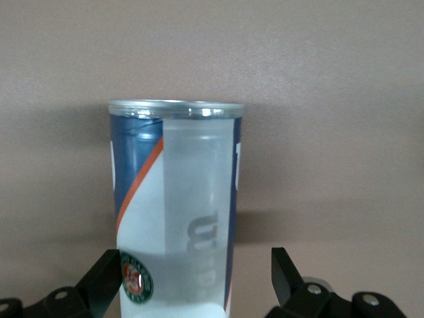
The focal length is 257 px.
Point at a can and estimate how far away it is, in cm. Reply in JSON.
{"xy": [175, 199], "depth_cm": 12.7}
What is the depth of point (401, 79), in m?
0.180
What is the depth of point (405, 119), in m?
0.187
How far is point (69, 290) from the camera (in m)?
0.107
